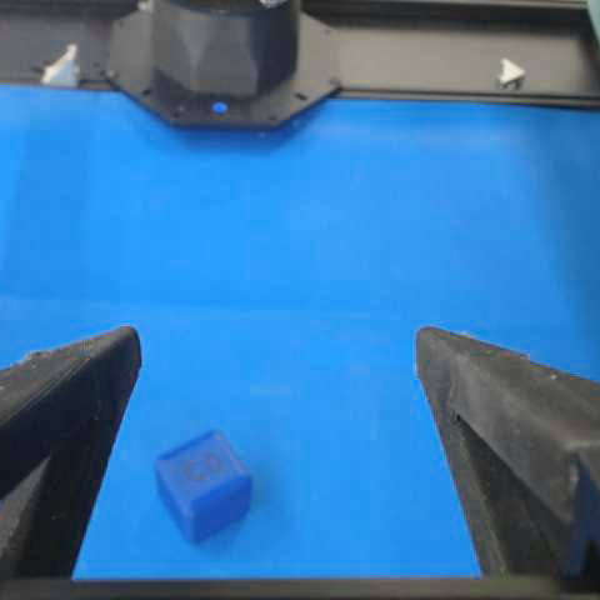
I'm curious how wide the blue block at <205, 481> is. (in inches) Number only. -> 1.8
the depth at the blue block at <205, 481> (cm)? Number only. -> 43.3
